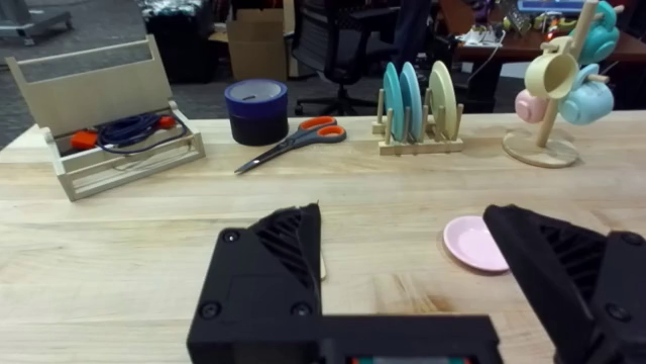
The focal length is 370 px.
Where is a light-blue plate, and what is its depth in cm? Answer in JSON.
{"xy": [391, 80], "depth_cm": 50.3}
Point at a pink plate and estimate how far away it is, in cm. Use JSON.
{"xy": [469, 243], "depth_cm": 39.7}
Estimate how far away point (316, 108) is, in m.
2.654
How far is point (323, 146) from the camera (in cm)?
57.7
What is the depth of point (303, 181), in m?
0.502
